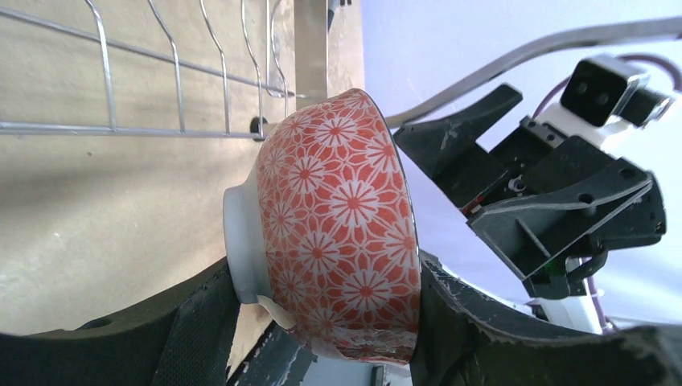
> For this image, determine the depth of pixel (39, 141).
Roughly 15.8 cm.
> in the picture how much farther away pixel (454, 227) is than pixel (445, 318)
67.8 cm, approximately.
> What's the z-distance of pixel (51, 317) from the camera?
The camera is 16.7 cm from pixel (51, 317).
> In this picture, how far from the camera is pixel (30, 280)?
The camera is 15.8 cm from pixel (30, 280).
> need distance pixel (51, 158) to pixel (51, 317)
They're about 7.7 cm apart.
